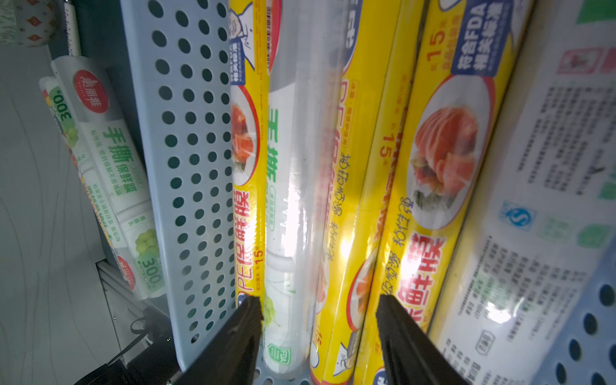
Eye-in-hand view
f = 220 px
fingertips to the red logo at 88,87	27.0cm left / 7.4cm up / 21.3cm forward.
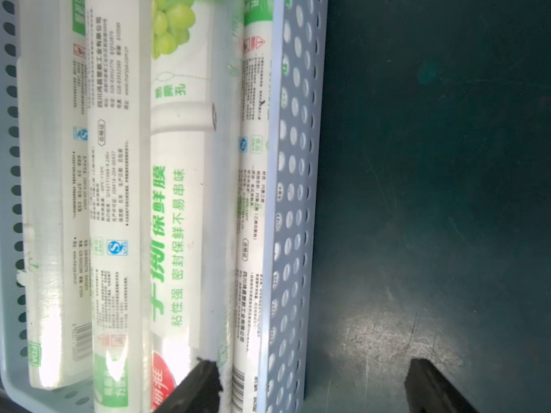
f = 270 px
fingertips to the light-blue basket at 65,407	18.8cm left / 12.2cm down / 6.5cm forward.
